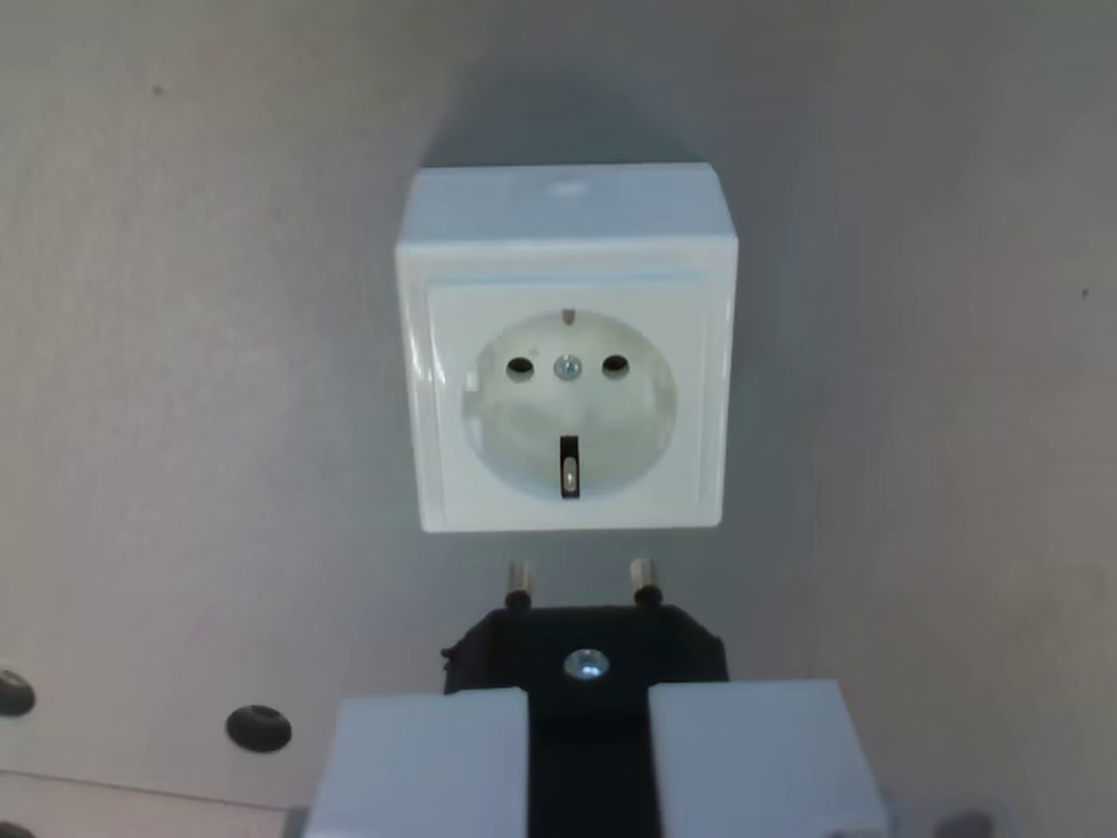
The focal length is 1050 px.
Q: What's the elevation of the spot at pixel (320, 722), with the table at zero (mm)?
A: about 0 millimeters
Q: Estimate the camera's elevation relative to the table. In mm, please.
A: about 223 millimeters
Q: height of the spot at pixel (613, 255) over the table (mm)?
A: about 48 millimeters
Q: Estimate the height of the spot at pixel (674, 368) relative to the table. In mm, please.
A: about 48 millimeters
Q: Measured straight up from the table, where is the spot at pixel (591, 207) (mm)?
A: about 30 millimeters
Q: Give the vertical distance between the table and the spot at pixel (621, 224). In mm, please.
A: about 40 millimeters
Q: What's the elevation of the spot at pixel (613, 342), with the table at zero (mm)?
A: about 36 millimeters
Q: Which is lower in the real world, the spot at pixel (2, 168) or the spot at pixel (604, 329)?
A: the spot at pixel (2, 168)
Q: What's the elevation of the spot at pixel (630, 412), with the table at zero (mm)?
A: about 37 millimeters
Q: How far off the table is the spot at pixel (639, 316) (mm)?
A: about 50 millimeters
